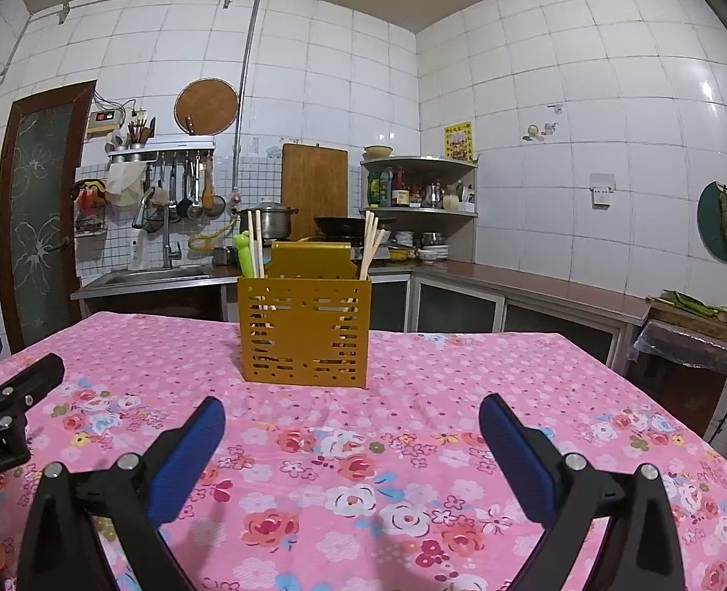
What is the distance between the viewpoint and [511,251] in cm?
165.3

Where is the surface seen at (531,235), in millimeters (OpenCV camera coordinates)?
(936, -341, 1527)

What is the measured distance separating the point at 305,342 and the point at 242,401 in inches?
3.94

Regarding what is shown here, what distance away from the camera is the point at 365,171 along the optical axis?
195.3cm

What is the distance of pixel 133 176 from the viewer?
1099 millimetres

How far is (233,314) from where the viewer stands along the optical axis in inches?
44.63

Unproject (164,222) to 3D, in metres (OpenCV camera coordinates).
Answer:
(-0.954, -0.363, 1.249)

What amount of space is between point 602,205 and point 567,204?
0.680ft

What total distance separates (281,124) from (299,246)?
5.148 feet

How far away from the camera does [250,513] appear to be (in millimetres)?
164

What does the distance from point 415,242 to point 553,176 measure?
101.6cm

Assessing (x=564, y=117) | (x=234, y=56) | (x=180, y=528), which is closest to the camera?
(x=180, y=528)

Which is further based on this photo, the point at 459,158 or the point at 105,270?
the point at 459,158

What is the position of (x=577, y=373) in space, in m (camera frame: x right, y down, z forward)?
(0.334, 0.117, 0.386)

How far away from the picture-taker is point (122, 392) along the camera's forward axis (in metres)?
0.273

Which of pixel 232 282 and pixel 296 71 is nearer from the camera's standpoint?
pixel 232 282

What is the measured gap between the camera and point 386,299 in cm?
150.3

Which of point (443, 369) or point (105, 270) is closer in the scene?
point (443, 369)

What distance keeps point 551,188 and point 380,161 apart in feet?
3.394

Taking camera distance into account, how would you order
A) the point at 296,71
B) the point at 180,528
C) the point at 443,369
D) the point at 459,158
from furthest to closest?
the point at 459,158 > the point at 296,71 > the point at 443,369 > the point at 180,528

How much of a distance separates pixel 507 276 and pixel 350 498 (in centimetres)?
137.7

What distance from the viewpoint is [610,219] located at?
111.2 centimetres

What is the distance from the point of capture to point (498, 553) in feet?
0.434
